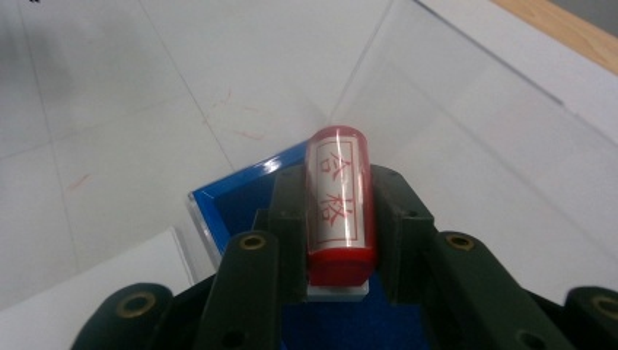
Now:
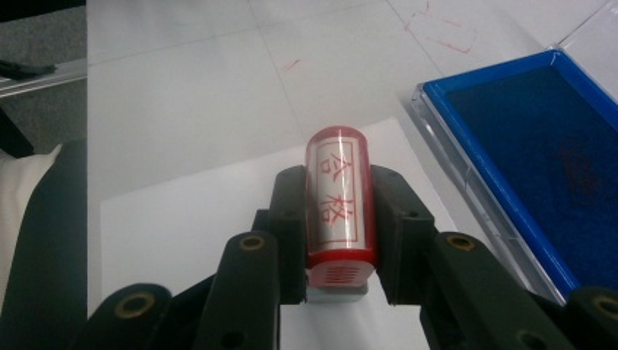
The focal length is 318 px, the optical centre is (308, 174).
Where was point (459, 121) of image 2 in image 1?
[221, 229]
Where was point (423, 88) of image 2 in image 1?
[194, 196]
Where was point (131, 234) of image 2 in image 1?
out of view
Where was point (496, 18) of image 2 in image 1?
[292, 98]
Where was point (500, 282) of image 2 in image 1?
on the gripper
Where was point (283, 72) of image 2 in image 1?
[69, 191]
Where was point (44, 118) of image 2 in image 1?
out of view
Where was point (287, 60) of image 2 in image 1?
[76, 176]
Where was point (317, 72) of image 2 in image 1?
[105, 185]
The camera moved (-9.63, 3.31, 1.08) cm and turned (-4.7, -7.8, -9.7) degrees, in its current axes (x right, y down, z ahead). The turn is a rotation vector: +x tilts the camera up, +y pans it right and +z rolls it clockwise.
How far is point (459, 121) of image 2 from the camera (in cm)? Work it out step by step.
In image 1: (221, 229)
Lens distortion: small
With the camera's turn undone = (221, 229) rotated by (4.7, 7.8, 9.7) degrees = (261, 190)
Disparity in x = 261 - 459 = -198 px
Pixels from centre = 261 - 308 = -47 px
Depth = (focal length * move right - pixels from centre * move ahead) / disparity = (318 * (-9.63) - (-47) * 1.08) / (-198) = (-3062.34 - (-50.76)) / (-198) = -3011.58 / (-198) = 15.2 cm
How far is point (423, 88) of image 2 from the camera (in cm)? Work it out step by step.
In image 1: (194, 196)
Lens distortion: small
With the camera's turn undone = (194, 196) rotated by (4.7, 7.8, 9.7) degrees = (241, 154)
Disparity in x = 241 - 423 = -182 px
Pixels from centre = 241 - 308 = -67 px
Depth = (focal length * move right - pixels from centre * move ahead) / disparity = (318 * (-9.63) - (-67) * 1.08) / (-182) = (-3062.34 - (-72.36)) / (-182) = -2989.98 / (-182) = 16.4 cm
